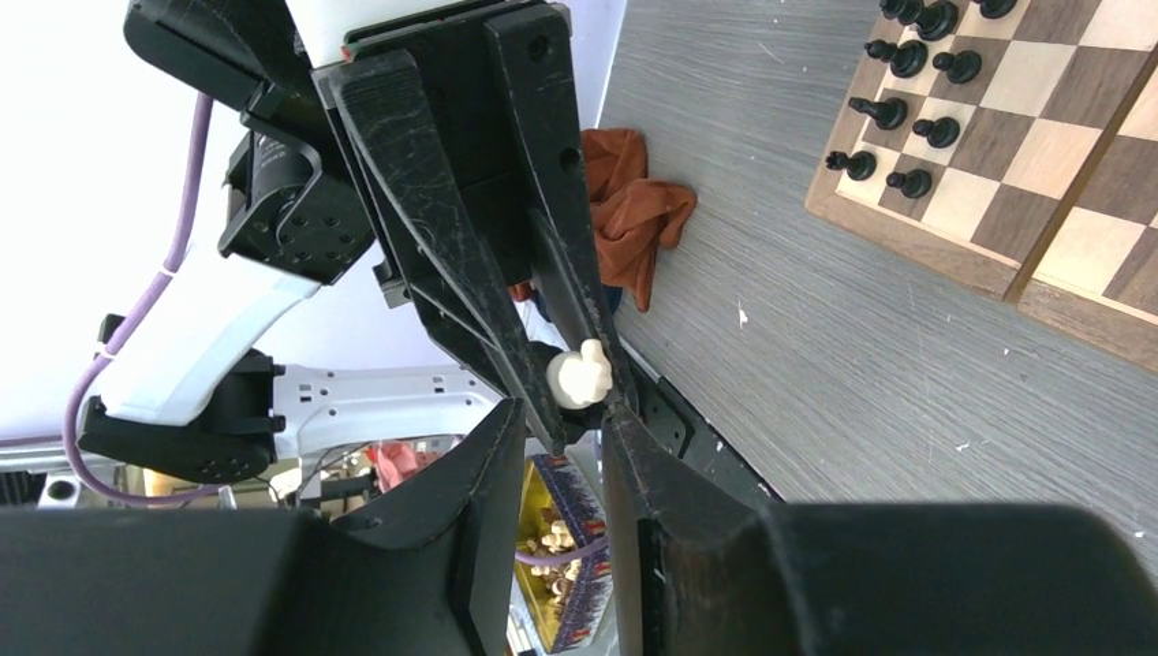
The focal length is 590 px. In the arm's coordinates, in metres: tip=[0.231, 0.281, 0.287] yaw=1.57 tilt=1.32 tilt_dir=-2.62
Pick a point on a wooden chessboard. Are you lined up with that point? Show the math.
Wooden chessboard: pixel (1031, 224)
Spot straight below the gripper: (1087, 405)
Gap right in the picture: about -0.001 m
Gap up in the picture: about 0.084 m
Picture right, in the arm's axes = (cos(yaw), sin(yaw)) = (cos(1.57), sin(1.57)) = (0.001, 1.000)
Picture up, in the arm's axes = (-sin(yaw), cos(yaw)) = (-1.000, 0.001)
Move = gap right * picture right + gap up * picture up = -0.001 * (0.001, 1.000) + 0.084 * (-1.000, 0.001) = (-0.084, -0.001) m
Goal = tip + move = (0.231, 0.281) + (-0.084, -0.001) = (0.147, 0.280) m
Distance to move = sqrt((-0.084)^2 + (-0.001)^2) = 0.084 m
Lined up (within 0.02 m)? 0.084 >= 0.02, so no
